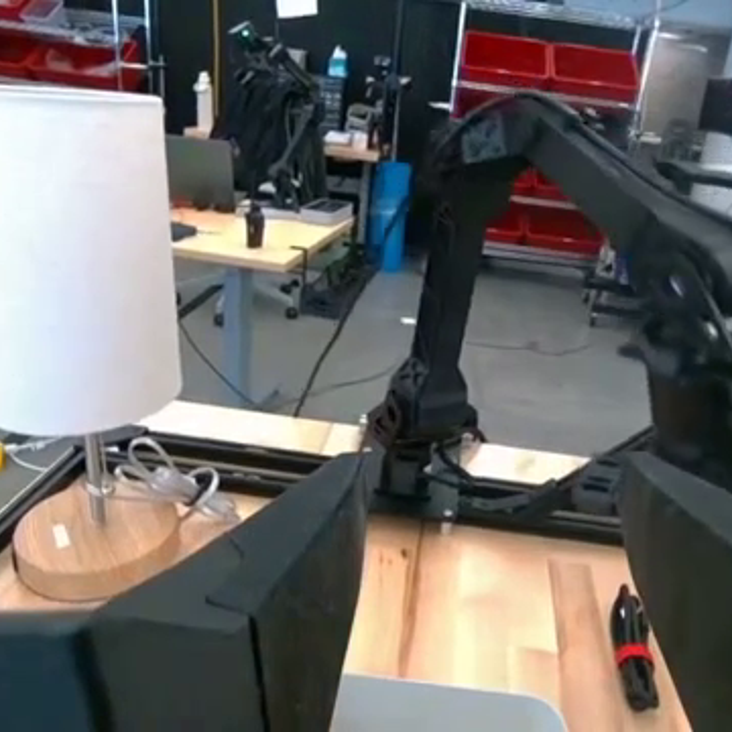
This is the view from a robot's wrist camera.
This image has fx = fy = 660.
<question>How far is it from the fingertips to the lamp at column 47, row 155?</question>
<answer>Around 17.5 inches, I'd say.</answer>
